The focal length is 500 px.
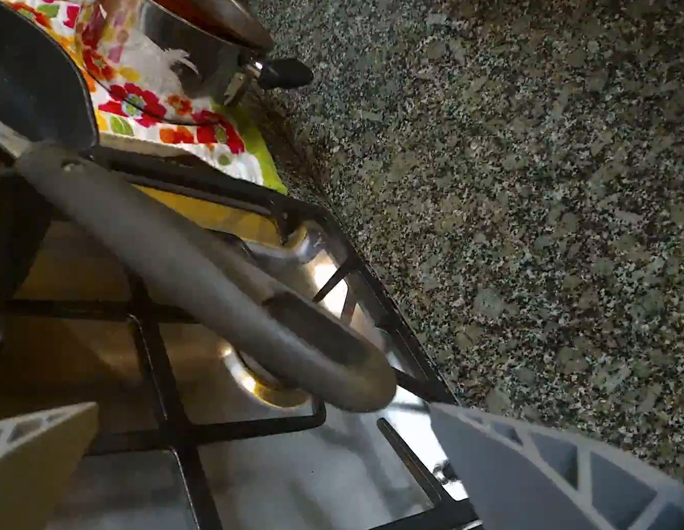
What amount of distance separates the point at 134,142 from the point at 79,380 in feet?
0.840

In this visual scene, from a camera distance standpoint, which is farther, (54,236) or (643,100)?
(643,100)

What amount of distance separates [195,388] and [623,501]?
0.703ft

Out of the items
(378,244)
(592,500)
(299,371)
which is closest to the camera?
(592,500)

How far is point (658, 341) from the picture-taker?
35.4 centimetres

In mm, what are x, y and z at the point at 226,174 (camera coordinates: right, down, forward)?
(-109, -89, 468)

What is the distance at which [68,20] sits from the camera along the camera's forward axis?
1.660ft

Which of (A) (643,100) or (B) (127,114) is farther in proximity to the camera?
(B) (127,114)

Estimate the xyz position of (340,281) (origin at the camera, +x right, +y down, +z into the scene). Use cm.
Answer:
(0.0, 1.4, 43.2)

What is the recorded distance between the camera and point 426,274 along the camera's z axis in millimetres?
492

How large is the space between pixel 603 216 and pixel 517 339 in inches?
4.68

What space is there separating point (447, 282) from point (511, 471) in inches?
15.70

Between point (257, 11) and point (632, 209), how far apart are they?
23.82 inches

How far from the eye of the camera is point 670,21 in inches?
14.29

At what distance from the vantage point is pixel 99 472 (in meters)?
0.190

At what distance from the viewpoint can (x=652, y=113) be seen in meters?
0.371

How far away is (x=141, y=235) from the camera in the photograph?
0.112 meters

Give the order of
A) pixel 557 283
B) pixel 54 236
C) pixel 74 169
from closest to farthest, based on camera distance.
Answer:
pixel 74 169 < pixel 54 236 < pixel 557 283

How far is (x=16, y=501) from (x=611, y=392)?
15.67 inches

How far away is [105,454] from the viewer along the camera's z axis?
0.193 meters

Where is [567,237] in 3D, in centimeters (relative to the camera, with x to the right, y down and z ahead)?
(18.1, -2.2, 40.7)

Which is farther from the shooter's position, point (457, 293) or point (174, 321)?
point (457, 293)

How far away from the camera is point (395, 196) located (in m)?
0.527
